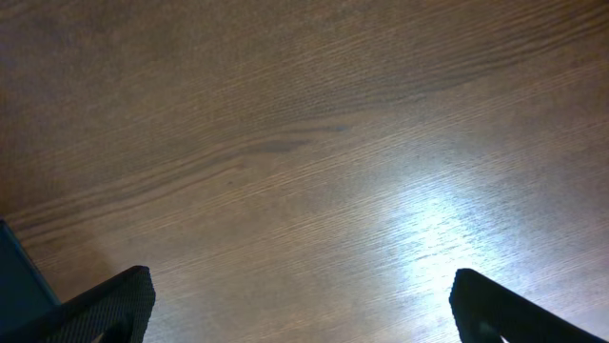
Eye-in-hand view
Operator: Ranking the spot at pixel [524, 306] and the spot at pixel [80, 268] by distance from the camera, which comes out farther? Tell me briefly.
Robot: Farther: the spot at pixel [80, 268]
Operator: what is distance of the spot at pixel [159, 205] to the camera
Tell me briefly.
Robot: About 28.6 cm from the camera.
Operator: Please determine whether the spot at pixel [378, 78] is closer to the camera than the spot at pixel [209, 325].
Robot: yes
